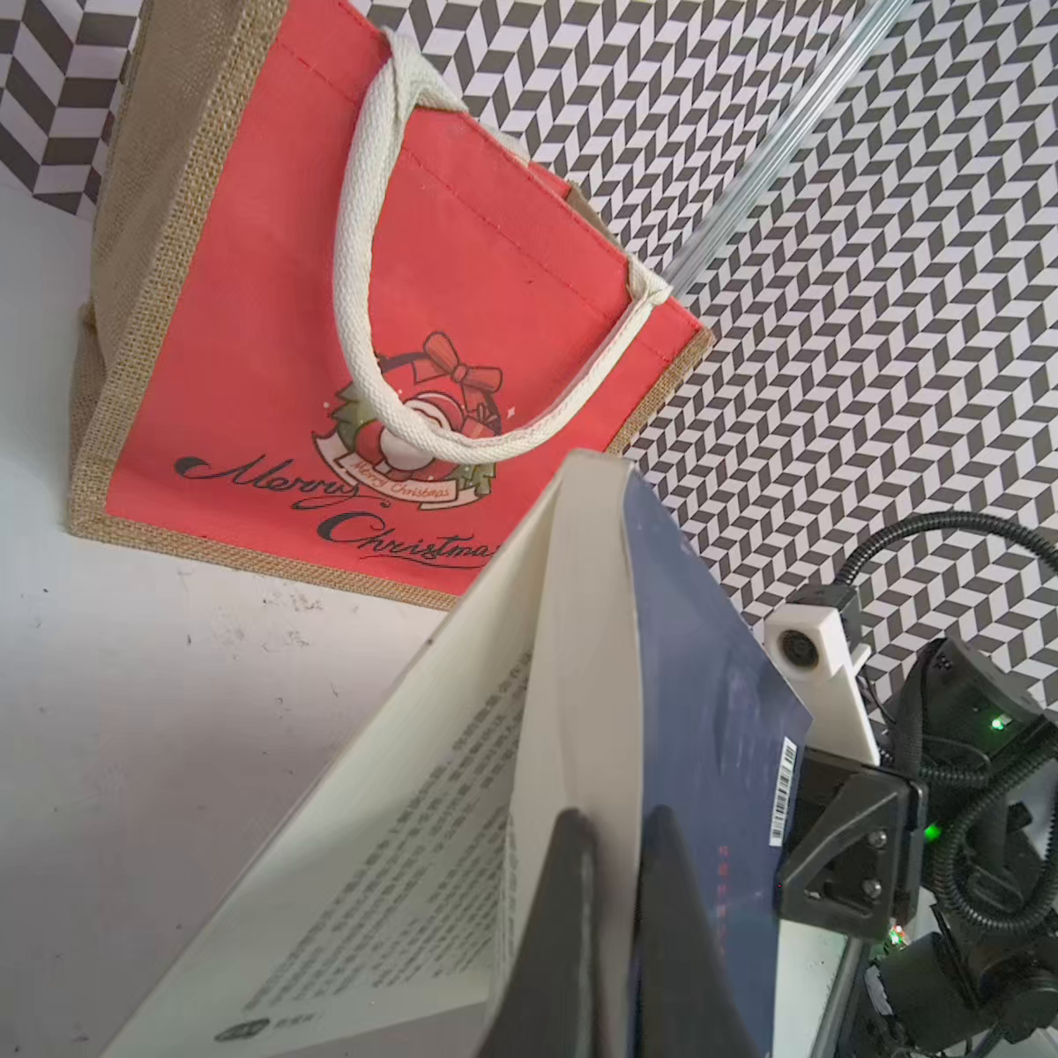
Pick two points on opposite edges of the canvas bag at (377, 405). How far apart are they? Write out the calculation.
Real size ≈ 26.1 cm
Edge pixels: (340, 587), (443, 85)
Apparent size = √((443 − 340)² + (587 − 85)²) = 512 px
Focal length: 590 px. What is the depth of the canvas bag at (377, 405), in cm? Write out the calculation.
Distance from the camera = focal length × real size / apparent size = 590 × 26.1 / 512 = 30.1 cm
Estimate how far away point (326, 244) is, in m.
0.254
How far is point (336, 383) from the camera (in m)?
0.292
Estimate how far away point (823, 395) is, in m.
0.768
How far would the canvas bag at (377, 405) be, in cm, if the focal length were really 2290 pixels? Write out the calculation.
Distance from the camera = focal length × real size / apparent size = 2290 × 26.1 / 512 = 116.7 cm
